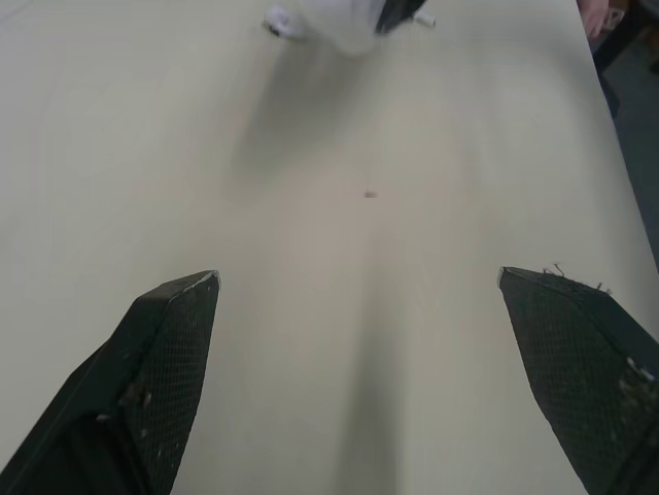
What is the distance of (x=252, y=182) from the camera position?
191 millimetres

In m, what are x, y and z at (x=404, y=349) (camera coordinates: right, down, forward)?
(0.029, 0.040, 0.159)

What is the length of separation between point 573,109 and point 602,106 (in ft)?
0.116

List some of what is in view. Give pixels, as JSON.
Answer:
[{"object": "case", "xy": [348, 15]}]

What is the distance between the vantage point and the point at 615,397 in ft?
0.201

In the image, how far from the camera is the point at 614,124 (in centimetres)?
30.3

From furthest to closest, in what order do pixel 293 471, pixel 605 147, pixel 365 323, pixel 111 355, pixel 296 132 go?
pixel 605 147
pixel 296 132
pixel 365 323
pixel 293 471
pixel 111 355

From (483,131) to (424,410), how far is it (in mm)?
181

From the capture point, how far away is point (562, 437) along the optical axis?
75 millimetres

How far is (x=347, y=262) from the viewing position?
0.576 ft

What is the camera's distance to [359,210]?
0.194 meters

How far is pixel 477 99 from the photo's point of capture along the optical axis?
0.895ft

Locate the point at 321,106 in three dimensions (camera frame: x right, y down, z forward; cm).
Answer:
(-0.5, -8.2, 23.5)

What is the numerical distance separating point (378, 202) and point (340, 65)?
115 millimetres

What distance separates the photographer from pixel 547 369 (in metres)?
0.079

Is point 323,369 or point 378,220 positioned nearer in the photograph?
point 323,369

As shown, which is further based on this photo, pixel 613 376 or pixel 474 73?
pixel 474 73

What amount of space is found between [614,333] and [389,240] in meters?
0.126
